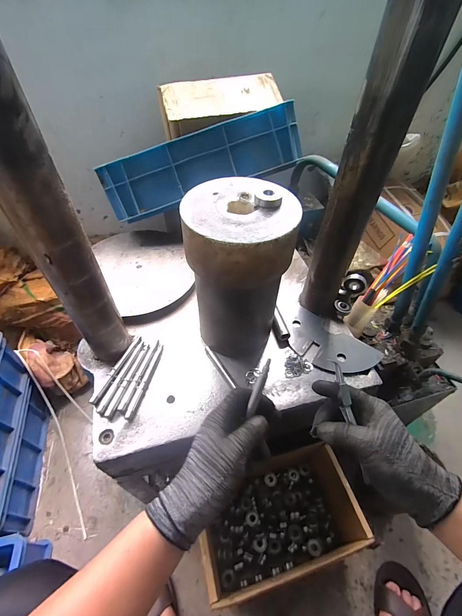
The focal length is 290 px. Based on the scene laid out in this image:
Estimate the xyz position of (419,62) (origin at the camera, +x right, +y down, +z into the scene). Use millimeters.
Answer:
(186, -242, 287)

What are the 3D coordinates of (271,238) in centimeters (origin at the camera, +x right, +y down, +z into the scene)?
(4.4, -7.5, 31.5)

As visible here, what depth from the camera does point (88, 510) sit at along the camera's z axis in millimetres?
737

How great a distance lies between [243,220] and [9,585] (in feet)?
1.579

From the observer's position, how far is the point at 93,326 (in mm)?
428

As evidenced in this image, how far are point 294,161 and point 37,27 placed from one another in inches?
23.48

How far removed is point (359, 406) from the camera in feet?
1.127

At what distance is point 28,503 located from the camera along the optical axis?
73.4 centimetres

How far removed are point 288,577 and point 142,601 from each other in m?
0.388

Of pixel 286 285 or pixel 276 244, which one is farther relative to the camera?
pixel 286 285

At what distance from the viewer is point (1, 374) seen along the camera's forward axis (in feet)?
2.360

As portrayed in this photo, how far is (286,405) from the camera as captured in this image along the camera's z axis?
0.455 m

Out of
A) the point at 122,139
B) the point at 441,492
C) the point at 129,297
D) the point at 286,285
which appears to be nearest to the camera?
the point at 441,492

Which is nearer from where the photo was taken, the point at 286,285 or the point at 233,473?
the point at 233,473

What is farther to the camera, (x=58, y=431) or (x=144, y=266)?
(x=58, y=431)

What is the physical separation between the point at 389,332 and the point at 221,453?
1.699 ft

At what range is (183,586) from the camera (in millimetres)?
647

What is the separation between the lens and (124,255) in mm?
654

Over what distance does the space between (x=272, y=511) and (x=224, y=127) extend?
862 mm

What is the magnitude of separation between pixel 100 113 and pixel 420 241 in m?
0.815

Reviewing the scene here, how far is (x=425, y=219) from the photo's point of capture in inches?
19.80

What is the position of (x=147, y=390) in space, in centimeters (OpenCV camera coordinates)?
(-13.5, 13.3, 47.0)

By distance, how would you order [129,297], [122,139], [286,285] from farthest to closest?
[122,139] > [286,285] > [129,297]
